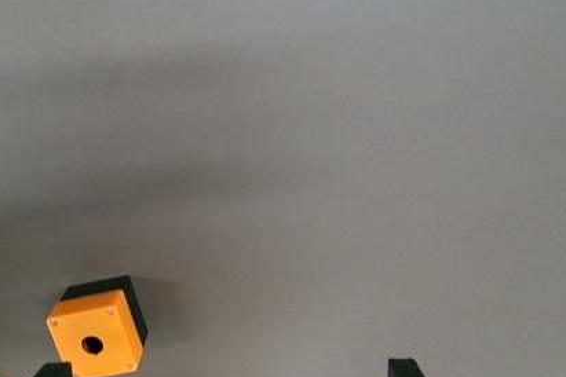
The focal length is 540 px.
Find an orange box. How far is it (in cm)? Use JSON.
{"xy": [95, 324], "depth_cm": 52.1}
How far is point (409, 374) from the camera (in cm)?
13.2
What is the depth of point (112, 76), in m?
0.509
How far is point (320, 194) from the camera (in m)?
0.549
